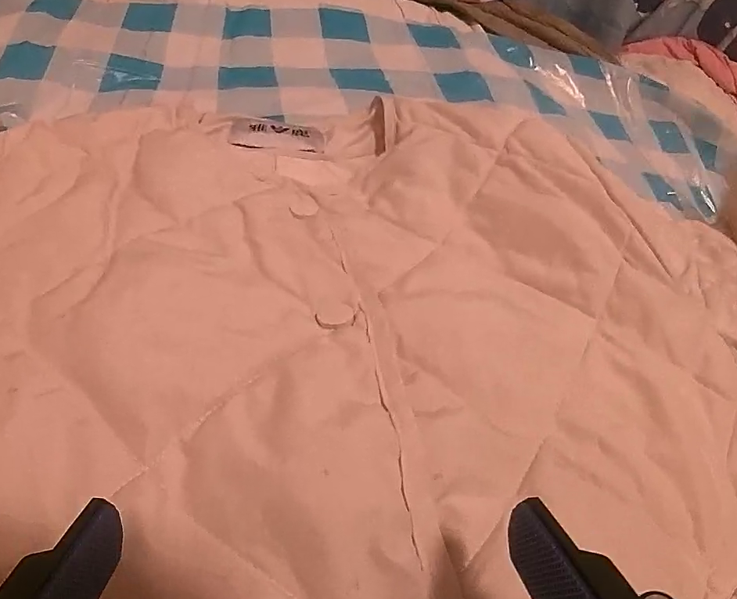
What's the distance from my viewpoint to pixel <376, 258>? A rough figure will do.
It's roughly 8 in from the lens.

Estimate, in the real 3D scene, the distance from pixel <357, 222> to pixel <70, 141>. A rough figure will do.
It's about 6 in.

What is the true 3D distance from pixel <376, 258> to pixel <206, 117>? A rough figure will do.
My estimate is 7 in.

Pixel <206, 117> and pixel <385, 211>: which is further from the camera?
That would be pixel <206, 117>.

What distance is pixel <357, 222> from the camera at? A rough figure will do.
Looks like 9 in.

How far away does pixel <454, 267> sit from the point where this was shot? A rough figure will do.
That's 8 in.

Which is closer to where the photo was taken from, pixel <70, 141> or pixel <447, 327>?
Pretty sure it's pixel <447, 327>.

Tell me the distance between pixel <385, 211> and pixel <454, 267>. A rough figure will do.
Looks like 2 in.

